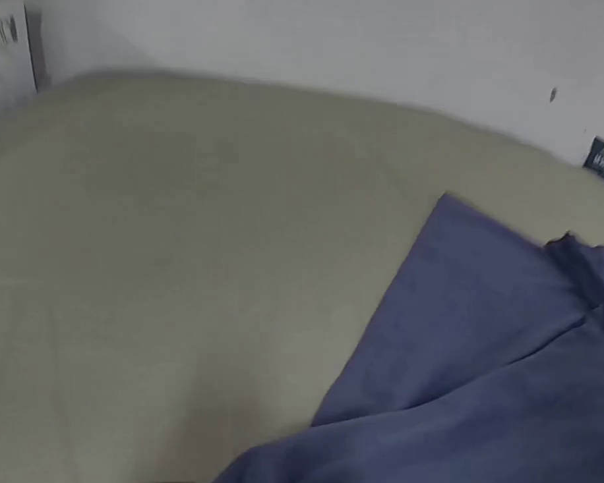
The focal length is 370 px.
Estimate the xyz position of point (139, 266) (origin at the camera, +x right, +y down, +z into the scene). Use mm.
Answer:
(-136, 17, 295)

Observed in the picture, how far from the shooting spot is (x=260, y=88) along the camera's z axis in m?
0.860

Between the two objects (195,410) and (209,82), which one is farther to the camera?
(209,82)

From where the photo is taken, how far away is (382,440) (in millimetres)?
166

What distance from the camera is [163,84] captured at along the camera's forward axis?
0.828 m

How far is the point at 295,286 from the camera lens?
0.300 m

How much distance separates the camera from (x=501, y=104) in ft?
3.350

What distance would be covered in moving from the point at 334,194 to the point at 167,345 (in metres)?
0.271

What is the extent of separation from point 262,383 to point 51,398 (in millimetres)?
140

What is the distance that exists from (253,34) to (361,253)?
88.9 cm

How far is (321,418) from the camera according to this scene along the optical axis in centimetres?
20.6

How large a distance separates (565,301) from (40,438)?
478 millimetres

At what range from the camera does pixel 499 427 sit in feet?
0.621

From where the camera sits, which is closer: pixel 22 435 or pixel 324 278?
pixel 22 435

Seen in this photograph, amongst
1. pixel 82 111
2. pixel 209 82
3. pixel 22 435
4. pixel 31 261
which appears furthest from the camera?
pixel 209 82

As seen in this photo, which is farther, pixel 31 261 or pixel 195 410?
pixel 31 261

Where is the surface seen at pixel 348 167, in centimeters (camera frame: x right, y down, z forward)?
(6.4, -10.3, 51.2)

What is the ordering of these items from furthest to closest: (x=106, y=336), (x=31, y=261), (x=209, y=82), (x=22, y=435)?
(x=209, y=82) → (x=31, y=261) → (x=106, y=336) → (x=22, y=435)

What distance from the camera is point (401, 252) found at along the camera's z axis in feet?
1.190

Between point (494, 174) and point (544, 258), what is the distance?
0.280 metres

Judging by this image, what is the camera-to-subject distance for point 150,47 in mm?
990

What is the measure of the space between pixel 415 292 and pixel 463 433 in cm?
14.7

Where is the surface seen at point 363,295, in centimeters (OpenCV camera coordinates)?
(5.1, 4.3, 30.2)
